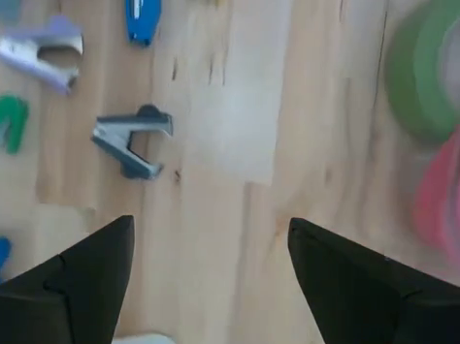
1. If this photo were mirrored left-to-right, would the lilac staple remover at (23, 50) then appear to the left of the grey staple remover at (115, 134)? Return JSON.
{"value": "no"}
2. If the camera were rotated 180 degrees about its viewing axis, would the lilac staple remover at (23, 50) appear to the left of the gripper? Return JSON.
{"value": "no"}
